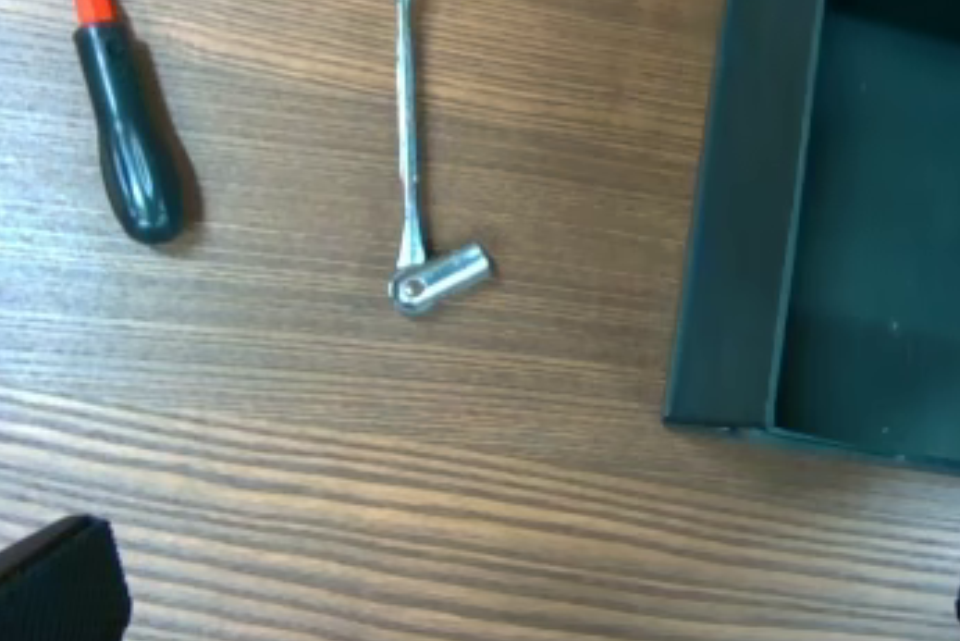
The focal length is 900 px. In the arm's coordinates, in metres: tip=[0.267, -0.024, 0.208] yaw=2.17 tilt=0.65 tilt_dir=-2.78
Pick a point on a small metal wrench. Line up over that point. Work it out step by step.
Small metal wrench: pixel (406, 131)
Going straight down, the gripper lands at: (430, 443)
Offset right in the image ≈ -0.013 m
Offset up in the image ≈ 0.108 m
Image right, in the arm's axes = (cos(yaw), sin(yaw)) = (cos(2.17), sin(2.17)) = (-0.564, 0.826)
Image up, in the arm's axes = (-sin(yaw), cos(yaw)) = (-0.826, -0.564)
Move = offset right · image right + offset up · image up = -0.013 · (-0.564, 0.826) + 0.108 · (-0.826, -0.564) = (-0.082, -0.072) m
Goal = tip + move = (0.267, -0.024) + (-0.082, -0.072) = (0.185, -0.096) m
Distance to move = √((-0.082)² + (-0.072)²) = 0.109 m
Already lined up (within 0.02 m)? 0.109 ≥ 0.02, so no
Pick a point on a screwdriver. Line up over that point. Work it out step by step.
Screwdriver: pixel (120, 84)
Going straight down, the gripper lands at: (430, 443)
Offset right in the image ≈ -0.107 m
Offset up in the image ≈ 0.115 m
Image right, in the arm's axes = (cos(yaw), sin(yaw)) = (cos(2.17), sin(2.17)) = (-0.564, 0.826)
Image up, in the arm's axes = (-sin(yaw), cos(yaw)) = (-0.826, -0.564)
Move = offset right · image right + offset up · image up = -0.107 · (-0.564, 0.826) + 0.115 · (-0.826, -0.564) = (-0.035, -0.153) m
Goal = tip + move = (0.267, -0.024) + (-0.035, -0.153) = (0.232, -0.177) m
Distance to move = √((-0.035)² + (-0.153)²) = 0.157 m
Already lined up (within 0.02 m)? 0.157 ≥ 0.02, so no
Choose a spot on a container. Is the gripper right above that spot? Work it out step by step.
Container: pixel (744, 212)
Going straight down, the gripper lands at: (430, 443)
Offset right in the image ≈ 0.096 m
Offset up in the image ≈ 0.076 m
Image right, in the arm's axes = (cos(yaw), sin(yaw)) = (cos(2.17), sin(2.17)) = (-0.564, 0.826)
Image up, in the arm's axes = (-sin(yaw), cos(yaw)) = (-0.826, -0.564)
Move = offset right · image right + offset up · image up = 0.096 · (-0.564, 0.826) + 0.076 · (-0.826, -0.564) = (-0.117, 0.036) m
Goal = tip + move = (0.267, -0.024) + (-0.117, 0.036) = (0.150, 0.012) m
Distance to move = √((-0.117)² + 0.036²) = 0.122 m
Lined up (within 0.02 m)? 0.122 ≥ 0.02, so no
